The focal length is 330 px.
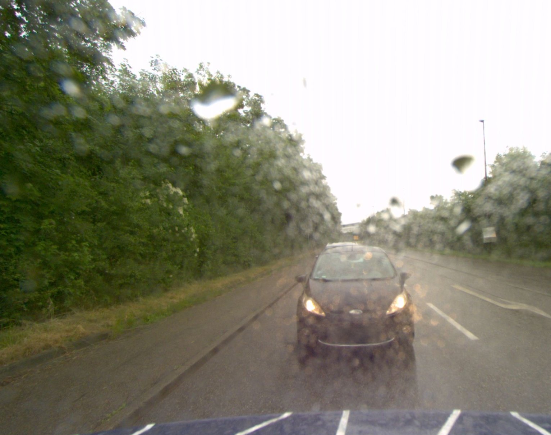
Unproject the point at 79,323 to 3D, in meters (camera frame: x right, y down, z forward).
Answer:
(-3.59, 2.07, 7.08)

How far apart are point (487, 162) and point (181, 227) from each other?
2109 cm

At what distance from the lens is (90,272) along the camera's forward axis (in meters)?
7.51

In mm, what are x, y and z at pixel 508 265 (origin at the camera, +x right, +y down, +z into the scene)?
(12816, 2571, 15518)

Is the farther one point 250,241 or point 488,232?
point 488,232

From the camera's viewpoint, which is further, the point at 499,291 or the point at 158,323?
the point at 499,291

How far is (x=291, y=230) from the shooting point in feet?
99.9

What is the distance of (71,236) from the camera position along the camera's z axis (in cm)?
749

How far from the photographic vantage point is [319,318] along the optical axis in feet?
13.7

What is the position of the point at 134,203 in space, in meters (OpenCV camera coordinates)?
(-3.41, -0.29, 9.49)

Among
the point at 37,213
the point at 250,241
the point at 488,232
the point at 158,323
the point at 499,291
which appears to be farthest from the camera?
the point at 488,232

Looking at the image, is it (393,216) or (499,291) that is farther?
(393,216)

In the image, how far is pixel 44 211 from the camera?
22.7 ft

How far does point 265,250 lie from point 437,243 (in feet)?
92.6

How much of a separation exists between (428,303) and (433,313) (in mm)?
1116

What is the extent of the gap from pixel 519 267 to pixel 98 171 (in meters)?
17.7

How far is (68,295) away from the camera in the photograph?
7.11 meters

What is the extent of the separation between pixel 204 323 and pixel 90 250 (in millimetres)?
2685

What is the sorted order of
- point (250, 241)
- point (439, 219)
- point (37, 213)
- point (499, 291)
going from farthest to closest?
point (439, 219)
point (250, 241)
point (499, 291)
point (37, 213)

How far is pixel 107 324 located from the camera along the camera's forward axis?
727 centimetres

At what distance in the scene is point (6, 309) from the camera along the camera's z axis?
586 centimetres

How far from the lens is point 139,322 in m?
7.58

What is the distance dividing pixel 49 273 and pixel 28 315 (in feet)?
2.46
